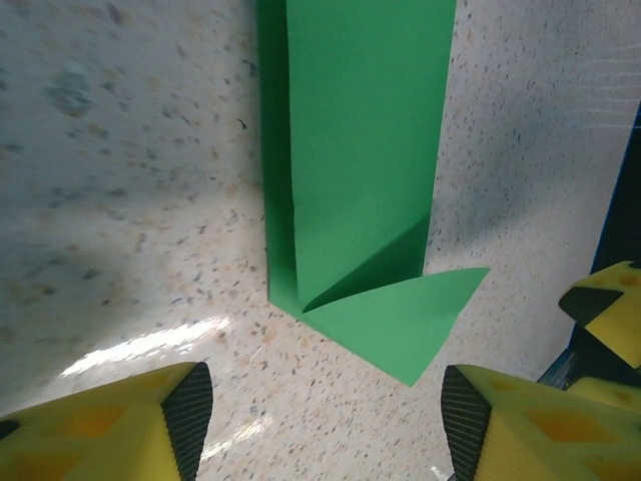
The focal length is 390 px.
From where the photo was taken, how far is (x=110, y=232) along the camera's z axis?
94 mm

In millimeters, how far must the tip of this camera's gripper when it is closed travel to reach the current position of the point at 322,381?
83

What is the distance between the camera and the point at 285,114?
0.396ft

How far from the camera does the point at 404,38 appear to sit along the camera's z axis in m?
0.145

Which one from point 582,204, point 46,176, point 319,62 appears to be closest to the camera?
point 46,176

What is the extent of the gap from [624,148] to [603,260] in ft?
0.636

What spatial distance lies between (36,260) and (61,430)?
0.040m

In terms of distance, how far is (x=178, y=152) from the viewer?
0.101 metres

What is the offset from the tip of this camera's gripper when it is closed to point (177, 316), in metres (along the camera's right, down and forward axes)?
(-0.043, -0.012, 0.020)

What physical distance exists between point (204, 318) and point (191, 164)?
0.047 m

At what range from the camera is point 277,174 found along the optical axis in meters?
0.125

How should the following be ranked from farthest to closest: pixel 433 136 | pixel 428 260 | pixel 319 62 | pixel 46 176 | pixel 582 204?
pixel 582 204 → pixel 428 260 → pixel 433 136 → pixel 319 62 → pixel 46 176

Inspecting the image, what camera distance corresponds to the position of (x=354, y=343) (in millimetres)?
161

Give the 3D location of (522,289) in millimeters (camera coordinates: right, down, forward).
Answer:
(181, 44, 347)

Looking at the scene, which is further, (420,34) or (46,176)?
(420,34)

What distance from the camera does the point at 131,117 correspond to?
91 mm

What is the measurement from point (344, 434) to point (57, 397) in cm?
13.9

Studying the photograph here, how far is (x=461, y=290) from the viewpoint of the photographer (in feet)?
0.577

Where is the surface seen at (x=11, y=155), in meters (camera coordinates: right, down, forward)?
(-0.062, -0.017, 0.077)

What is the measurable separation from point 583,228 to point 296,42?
47.5 cm

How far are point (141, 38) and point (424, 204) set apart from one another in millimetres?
134

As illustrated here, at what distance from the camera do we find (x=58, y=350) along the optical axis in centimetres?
9.3

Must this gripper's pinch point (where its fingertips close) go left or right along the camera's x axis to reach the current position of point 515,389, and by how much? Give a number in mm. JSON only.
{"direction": "right", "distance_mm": 36}

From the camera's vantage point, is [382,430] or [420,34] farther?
[382,430]

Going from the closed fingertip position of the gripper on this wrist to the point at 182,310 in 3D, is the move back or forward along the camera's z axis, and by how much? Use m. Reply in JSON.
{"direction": "forward", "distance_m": 0.020}

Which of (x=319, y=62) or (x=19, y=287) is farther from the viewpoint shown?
(x=319, y=62)

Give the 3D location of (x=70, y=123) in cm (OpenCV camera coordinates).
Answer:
(-5.4, -2.5, 8.3)
